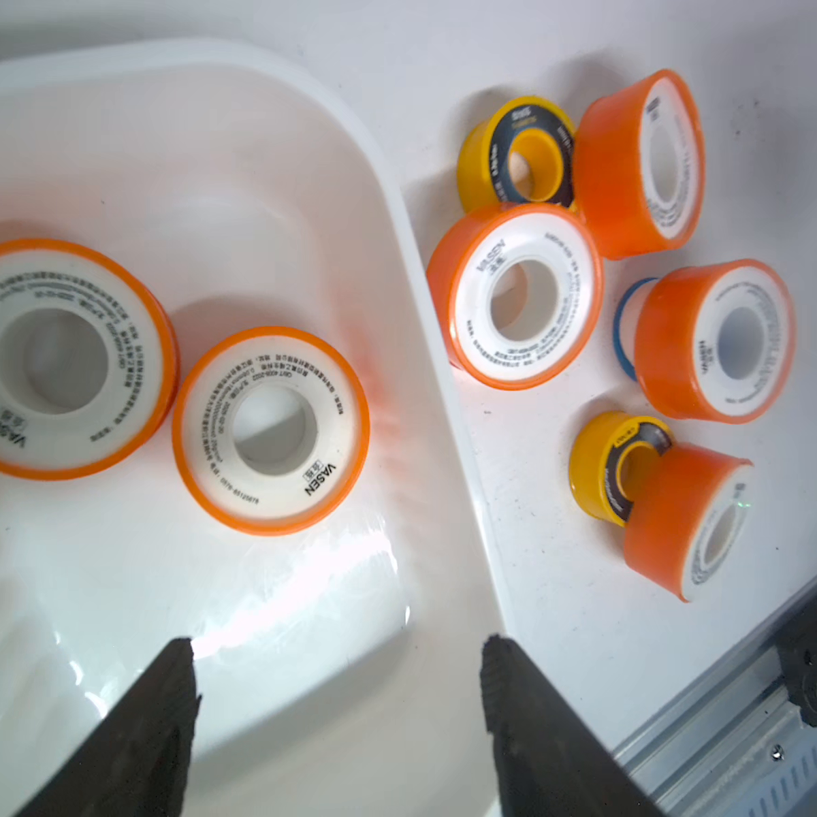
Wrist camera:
Q1. Work out how the tool tip must move in its own frame to touch the orange sealing tape spool located at (x=641, y=151). Use cm. Number only. Positive means left and up and forward.
A1. [-11.7, 8.9, 14.8]

